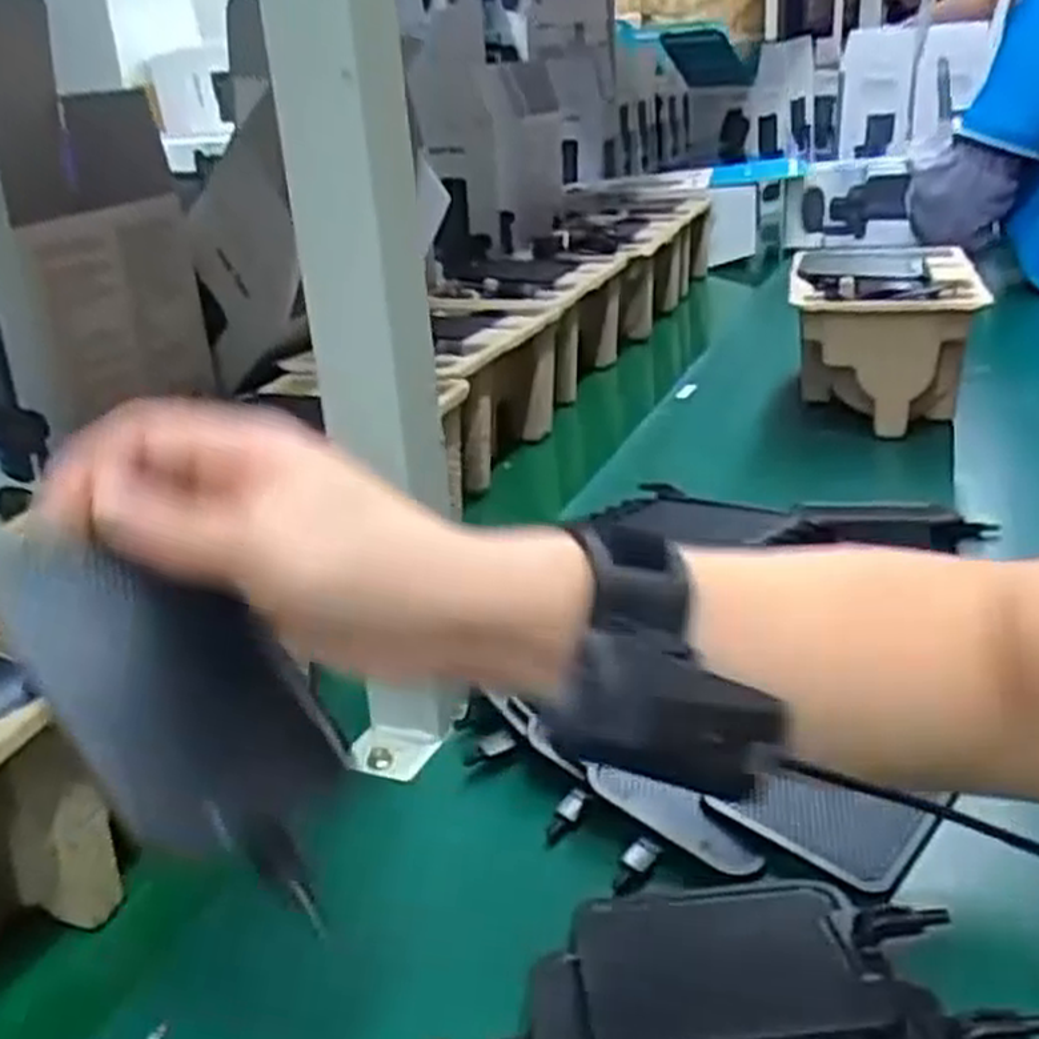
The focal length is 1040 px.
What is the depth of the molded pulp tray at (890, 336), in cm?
85.5
